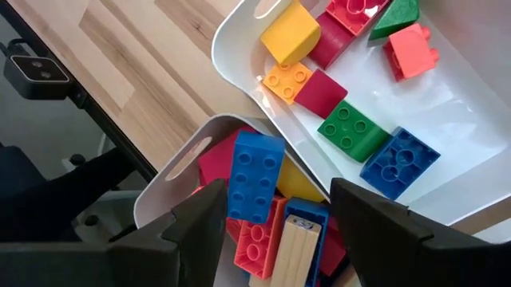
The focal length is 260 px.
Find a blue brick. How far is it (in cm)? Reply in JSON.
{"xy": [405, 156], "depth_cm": 19.6}
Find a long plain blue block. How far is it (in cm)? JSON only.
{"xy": [311, 210], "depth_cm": 19.7}
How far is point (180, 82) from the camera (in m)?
0.277
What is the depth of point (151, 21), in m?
0.275
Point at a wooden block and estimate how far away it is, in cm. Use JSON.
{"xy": [300, 234], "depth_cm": 18.8}
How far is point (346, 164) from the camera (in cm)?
22.6
